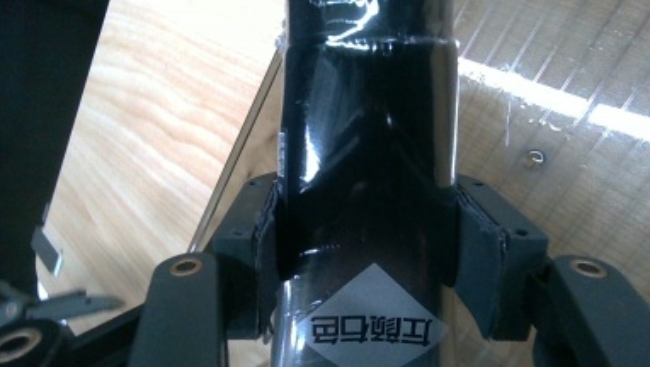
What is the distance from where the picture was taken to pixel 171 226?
0.257m

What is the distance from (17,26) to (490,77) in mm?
1114

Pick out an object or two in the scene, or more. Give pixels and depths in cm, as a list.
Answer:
- glossy black pack (366,146): 7.7 cm

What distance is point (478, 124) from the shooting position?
156mm

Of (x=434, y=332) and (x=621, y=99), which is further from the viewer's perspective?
(x=621, y=99)

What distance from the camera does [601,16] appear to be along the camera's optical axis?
0.438ft

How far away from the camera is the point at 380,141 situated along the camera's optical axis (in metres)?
0.076

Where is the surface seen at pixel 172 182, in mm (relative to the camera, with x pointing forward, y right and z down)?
(256, -105, -1)

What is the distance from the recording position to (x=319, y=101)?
0.077 m

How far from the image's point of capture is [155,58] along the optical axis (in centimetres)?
26.3

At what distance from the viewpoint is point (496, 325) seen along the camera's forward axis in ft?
0.240

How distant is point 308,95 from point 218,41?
18.1 centimetres

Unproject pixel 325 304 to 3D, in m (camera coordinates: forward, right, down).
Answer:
(0.079, 0.000, 0.026)

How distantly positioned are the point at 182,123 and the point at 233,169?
5.6 cm

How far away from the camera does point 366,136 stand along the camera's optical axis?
76mm

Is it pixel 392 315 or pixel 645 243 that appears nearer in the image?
pixel 392 315

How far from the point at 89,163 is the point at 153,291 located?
0.301 m

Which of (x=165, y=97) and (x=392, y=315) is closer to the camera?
(x=392, y=315)
